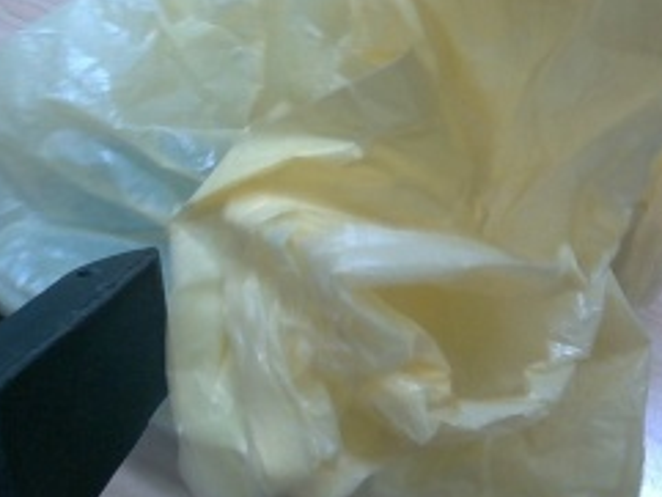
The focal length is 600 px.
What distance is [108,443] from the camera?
7.7cm

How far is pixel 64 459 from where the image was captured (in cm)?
6.9

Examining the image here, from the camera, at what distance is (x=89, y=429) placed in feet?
0.238

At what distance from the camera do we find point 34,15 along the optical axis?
33.7 centimetres

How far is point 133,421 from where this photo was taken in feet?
0.269

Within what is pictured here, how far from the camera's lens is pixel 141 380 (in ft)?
0.273

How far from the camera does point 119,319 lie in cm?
7.7

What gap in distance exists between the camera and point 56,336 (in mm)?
67
